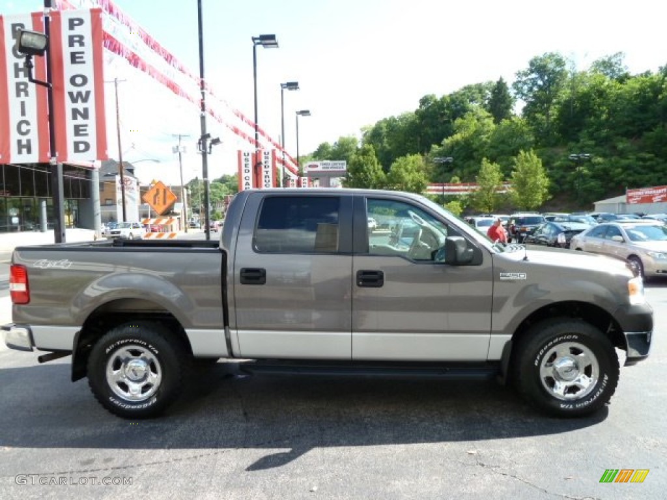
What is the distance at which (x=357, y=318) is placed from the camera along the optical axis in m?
4.27

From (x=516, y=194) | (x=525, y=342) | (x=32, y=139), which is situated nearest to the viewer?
(x=525, y=342)

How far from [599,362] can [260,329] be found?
2.80 m

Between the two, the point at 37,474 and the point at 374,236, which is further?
the point at 374,236

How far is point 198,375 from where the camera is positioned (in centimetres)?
523

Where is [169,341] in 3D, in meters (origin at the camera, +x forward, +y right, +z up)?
(4.49, -1.41, -0.78)

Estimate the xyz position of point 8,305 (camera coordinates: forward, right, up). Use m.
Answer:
(10.52, -6.51, -1.10)

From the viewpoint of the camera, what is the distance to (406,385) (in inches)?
211

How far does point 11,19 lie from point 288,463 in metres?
10.3

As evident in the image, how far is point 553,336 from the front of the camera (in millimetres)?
4250

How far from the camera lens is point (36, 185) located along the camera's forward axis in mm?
38375

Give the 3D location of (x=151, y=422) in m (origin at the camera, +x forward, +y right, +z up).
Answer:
(4.45, -1.55, -1.47)

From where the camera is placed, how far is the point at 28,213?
38.7m

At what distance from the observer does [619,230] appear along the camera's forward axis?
45.8ft

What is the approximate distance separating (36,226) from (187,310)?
41.6 meters

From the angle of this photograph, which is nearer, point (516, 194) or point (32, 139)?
point (32, 139)

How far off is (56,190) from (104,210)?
6943 centimetres

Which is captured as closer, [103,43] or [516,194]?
[103,43]

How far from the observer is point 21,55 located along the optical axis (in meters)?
10.1

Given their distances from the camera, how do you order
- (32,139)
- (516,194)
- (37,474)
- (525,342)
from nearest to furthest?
(37,474)
(525,342)
(32,139)
(516,194)

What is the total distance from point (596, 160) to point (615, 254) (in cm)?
7284

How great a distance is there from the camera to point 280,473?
3.52 metres

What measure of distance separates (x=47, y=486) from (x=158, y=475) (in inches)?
27.3
